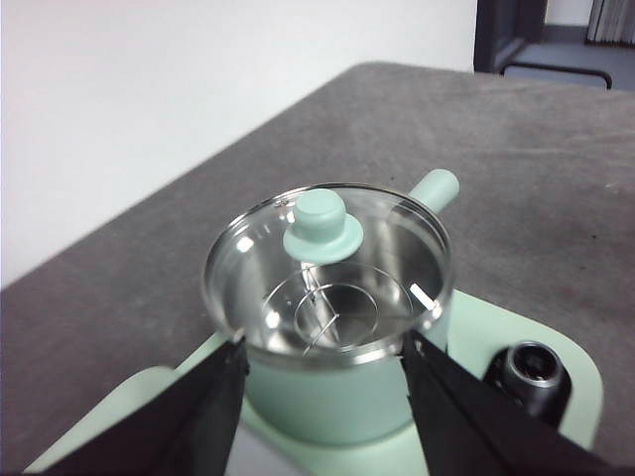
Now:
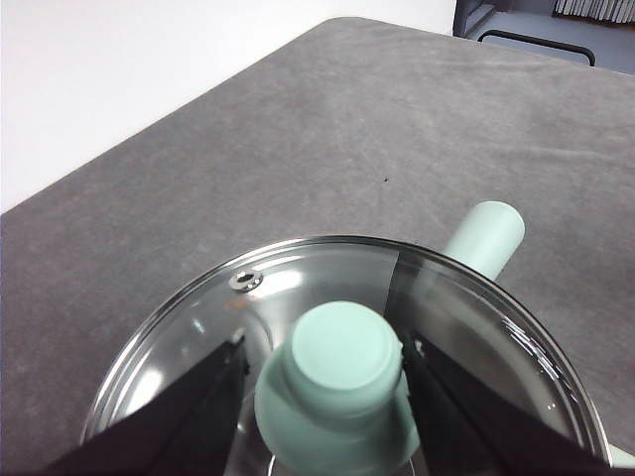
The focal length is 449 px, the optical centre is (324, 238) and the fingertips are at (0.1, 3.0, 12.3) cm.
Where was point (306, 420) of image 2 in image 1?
[305, 242]
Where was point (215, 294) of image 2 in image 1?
[268, 209]
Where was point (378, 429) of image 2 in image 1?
[338, 241]
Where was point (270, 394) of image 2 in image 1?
[290, 236]
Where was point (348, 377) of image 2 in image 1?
[319, 209]
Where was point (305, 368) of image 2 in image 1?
[301, 208]
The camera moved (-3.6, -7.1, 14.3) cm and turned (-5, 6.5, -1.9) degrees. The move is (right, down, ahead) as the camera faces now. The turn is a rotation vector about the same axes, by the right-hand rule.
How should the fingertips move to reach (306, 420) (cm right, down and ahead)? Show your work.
In image 1: (305, 242)
Lens distortion: small
With the camera's turn undone = (305, 242) rotated by (5, -6.5, 1.9) degrees = (254, 201)
Shift in y = 201 - 420 = -219 px
Pixels from centre = 201 - 238 = -37 px
Depth = (focal length * move down - pixels from centre * move ahead) / shift = (449 * (-7.1) - (-37) * 14.3) / (-219) = (-3187.9 - (-529.1)) / (-219) = -2658.8 / (-219) = 12.1 cm
Right of the camera = (x - centre x) * depth / focal length = (306 - 324) * 12.1 / 449 = -0.5 cm
Down from the camera = (y - centre y) * depth / focal length = (420 - 238) * 12.1 / 449 = 4.9 cm
Offset = (right, down, depth) - fingertips = (-0.5, 4.9, 12.1) - (0.1, 3.0, 12.3) = (-0.6, 1.9, -0.2) cm
Would closing now pinch that exact spot? maybe
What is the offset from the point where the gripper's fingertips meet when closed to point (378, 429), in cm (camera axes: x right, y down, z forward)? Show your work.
In image 1: (338, 241)
Lens distortion: small
With the camera's turn undone = (338, 241) rotated by (5, -6.5, 1.9) degrees = (287, 201)
Shift in y = 201 - 429 = -228 px
Pixels from centre = 201 - 238 = -37 px
Depth = (focal length * move down - pixels from centre * move ahead) / shift = (449 * (-7.1) - (-37) * 14.3) / (-228) = (-3187.9 - (-529.1)) / (-228) = -2658.8 / (-228) = 11.7 cm
Right of the camera = (x - centre x) * depth / focal length = (378 - 324) * 11.7 / 449 = 1.4 cm
Down from the camera = (y - centre y) * depth / focal length = (429 - 238) * 11.7 / 449 = 5.0 cm
Offset = (right, down, depth) - fingertips = (1.4, 5.0, 11.7) - (0.1, 3.0, 12.3) = (1.3, 2.0, -0.6) cm
Would closing now pinch that exact spot? maybe
